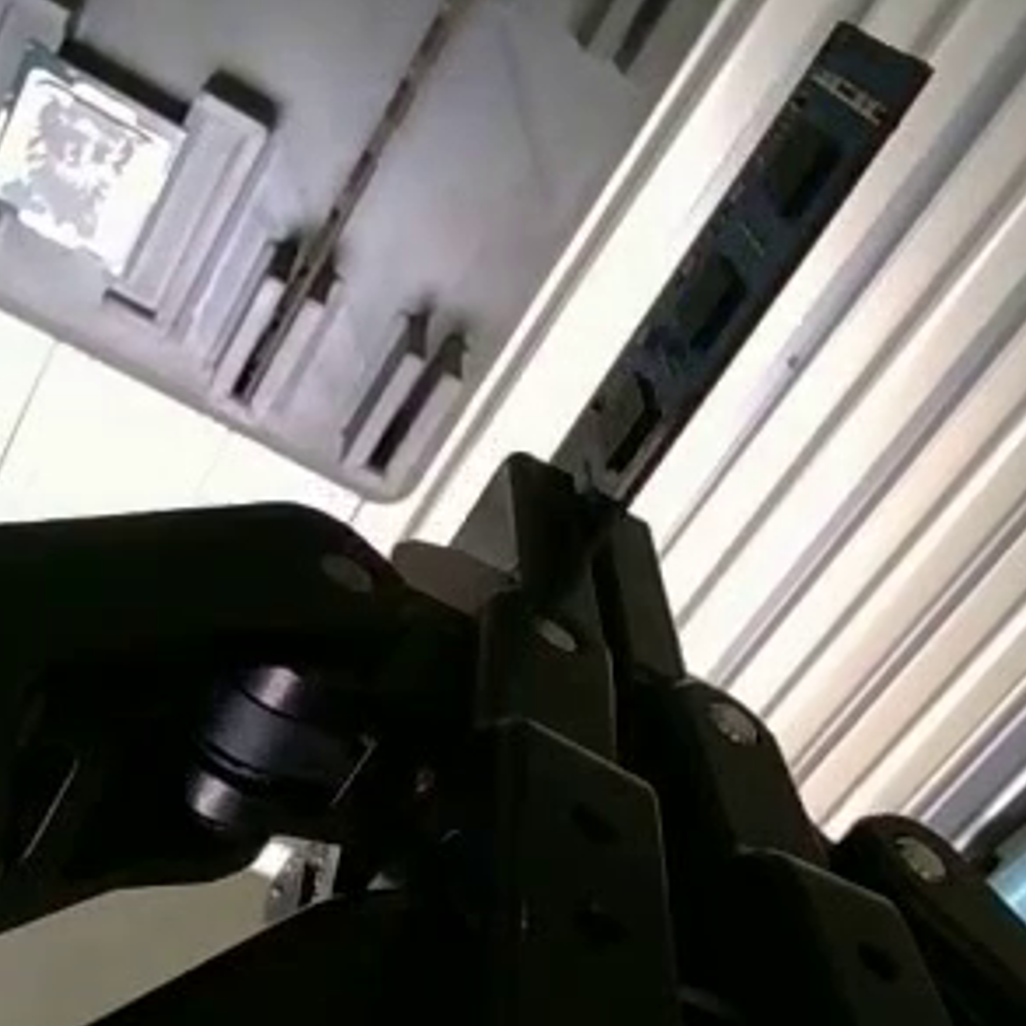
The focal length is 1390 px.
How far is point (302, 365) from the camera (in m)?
0.341
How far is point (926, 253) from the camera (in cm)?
33.6
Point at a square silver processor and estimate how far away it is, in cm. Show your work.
Position in the image: (78, 166)
Edges: (38, 235), (110, 91)
Span in the image = √((110 - 38)² + (235 - 91)²) = 161 px
Actual span ≈ 3.6 cm
Distance from the camera = focal length · actual span / span in the image = 1390 · 3.6 / 161 = 31.1 cm
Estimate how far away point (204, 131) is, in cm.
30.4
